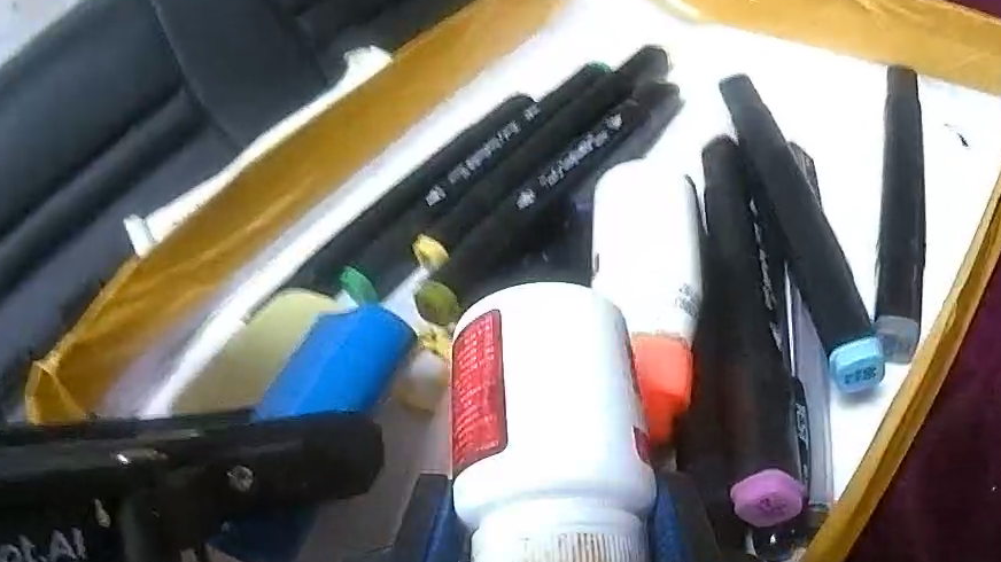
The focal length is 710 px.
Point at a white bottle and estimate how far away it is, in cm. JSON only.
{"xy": [549, 445], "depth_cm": 10.7}
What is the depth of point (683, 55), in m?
0.29
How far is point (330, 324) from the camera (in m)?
0.16
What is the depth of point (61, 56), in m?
0.83
